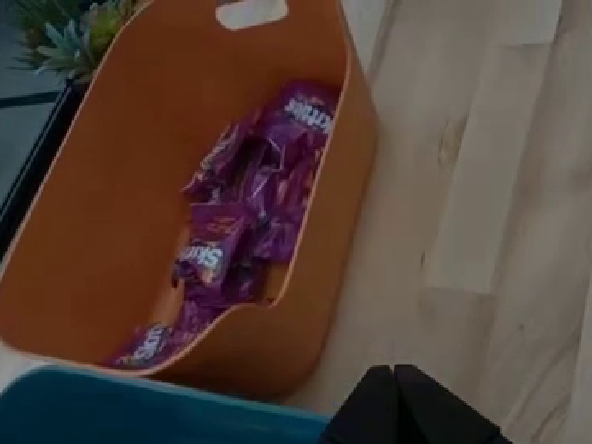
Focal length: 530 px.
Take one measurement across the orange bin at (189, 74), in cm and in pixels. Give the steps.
Real size ≈ 20.5 cm
Opposite edges: (63, 146), (355, 221)
Size in the image = sqrt((355 - 63)^2 + (221 - 146)^2) = 301 px
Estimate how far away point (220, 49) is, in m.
0.40
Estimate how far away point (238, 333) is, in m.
0.27
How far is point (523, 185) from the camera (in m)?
0.33
